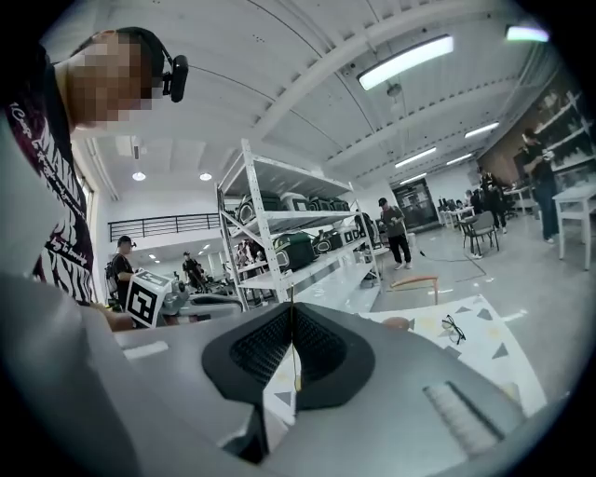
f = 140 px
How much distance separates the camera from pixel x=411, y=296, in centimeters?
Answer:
159
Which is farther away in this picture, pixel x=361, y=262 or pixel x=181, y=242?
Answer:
pixel x=181, y=242
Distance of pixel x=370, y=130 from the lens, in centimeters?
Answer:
218
